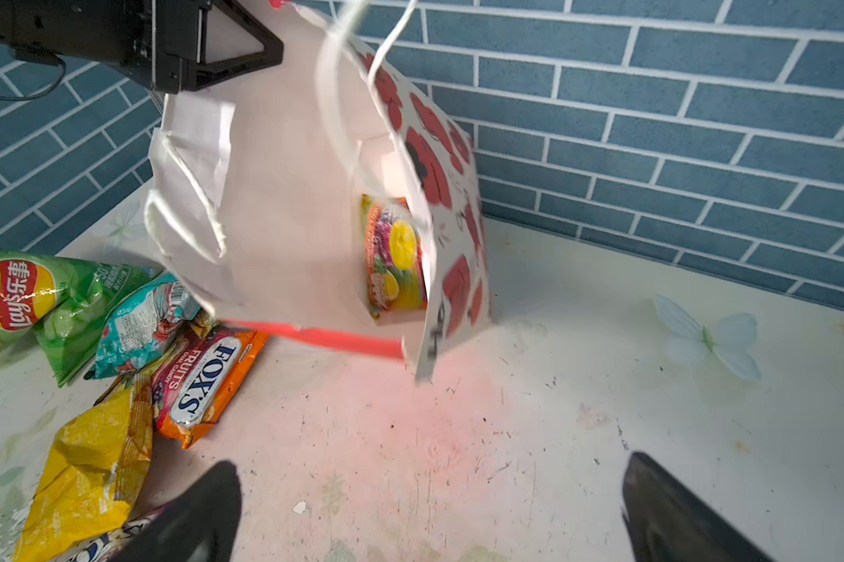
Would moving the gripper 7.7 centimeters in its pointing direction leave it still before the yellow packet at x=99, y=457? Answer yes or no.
yes
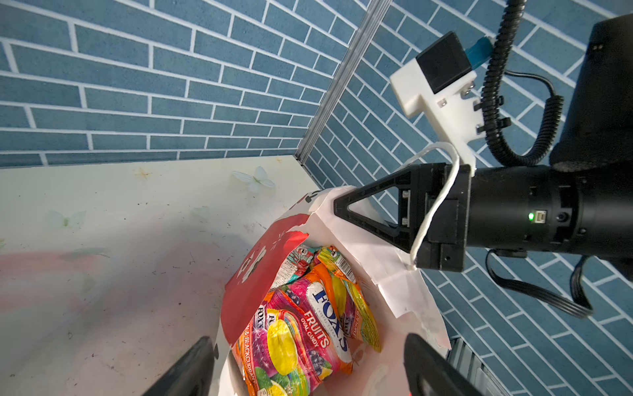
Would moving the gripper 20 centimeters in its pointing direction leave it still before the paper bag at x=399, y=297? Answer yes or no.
no
